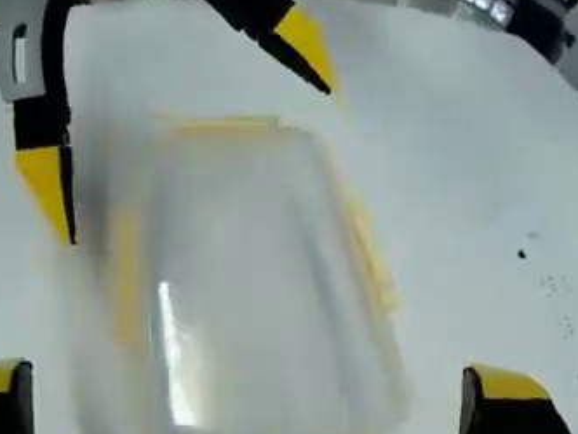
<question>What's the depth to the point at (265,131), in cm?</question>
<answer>31.0 cm, roughly.</answer>
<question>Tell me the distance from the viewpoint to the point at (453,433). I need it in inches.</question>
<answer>The camera is 7.5 in from the point at (453,433).</answer>
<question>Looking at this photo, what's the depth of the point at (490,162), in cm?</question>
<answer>Looks like 35.7 cm.</answer>
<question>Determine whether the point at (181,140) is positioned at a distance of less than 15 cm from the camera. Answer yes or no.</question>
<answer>No.</answer>
